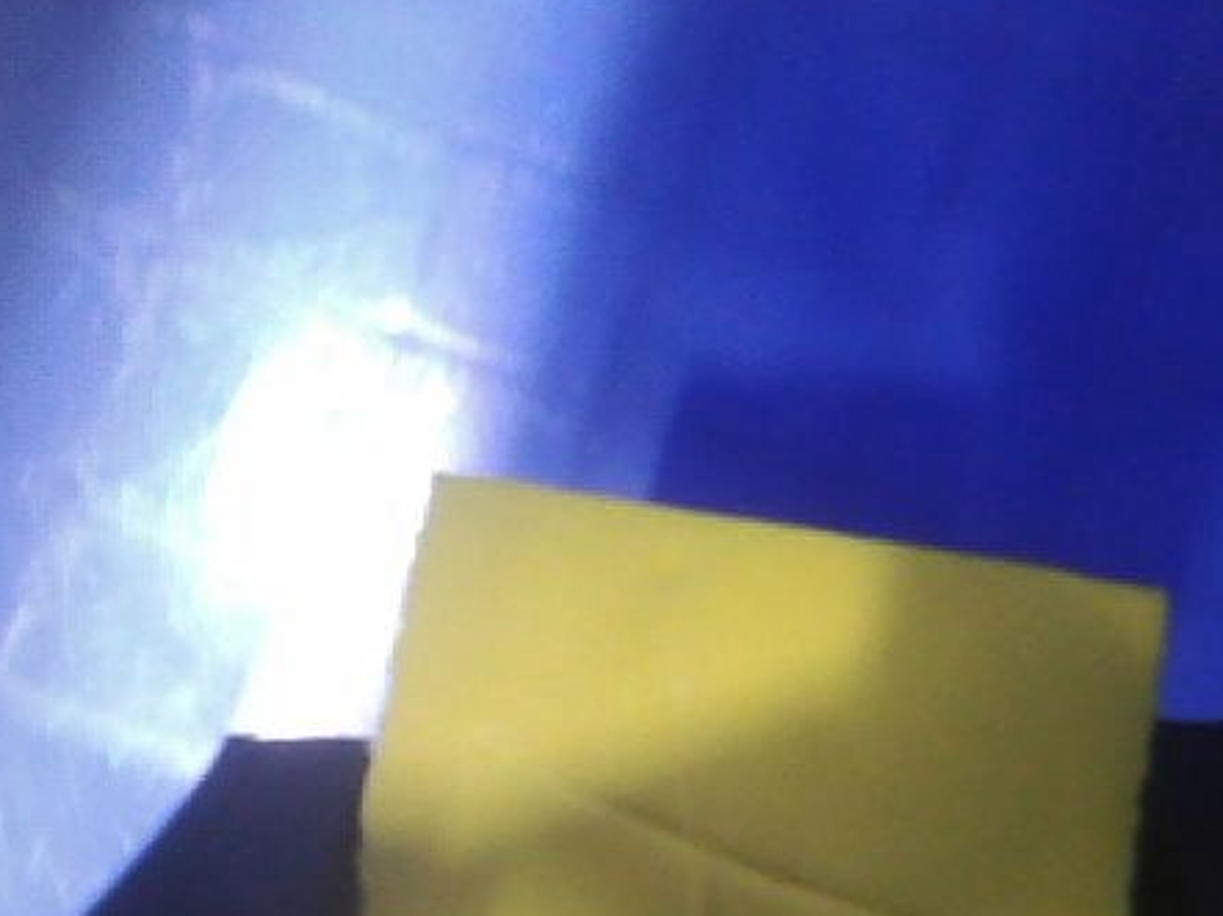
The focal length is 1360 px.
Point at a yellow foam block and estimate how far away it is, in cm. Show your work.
Pixel: (748, 823)
Opposite edges: (366, 815), (1124, 910)
Apparent span = sqrt((1124 - 366)^2 + (910 - 815)^2) = 764 px
Actual span ≈ 5.2 cm
Distance = focal length * actual span / apparent span = 1360 * 5.2 / 764 = 9.3 cm
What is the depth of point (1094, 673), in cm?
9.4
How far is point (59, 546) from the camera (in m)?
0.177
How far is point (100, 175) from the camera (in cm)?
18.1
